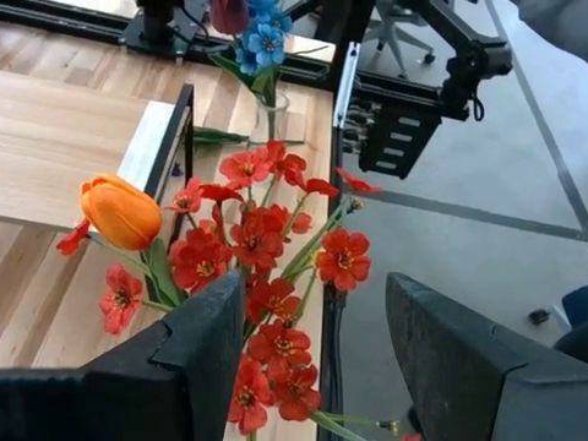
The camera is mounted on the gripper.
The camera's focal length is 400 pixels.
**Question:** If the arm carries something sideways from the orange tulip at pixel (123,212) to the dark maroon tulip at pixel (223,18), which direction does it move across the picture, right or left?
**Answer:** right

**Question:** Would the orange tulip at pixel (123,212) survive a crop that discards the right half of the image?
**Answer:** yes

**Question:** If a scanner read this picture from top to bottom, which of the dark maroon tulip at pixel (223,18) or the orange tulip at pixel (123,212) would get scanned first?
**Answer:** the dark maroon tulip

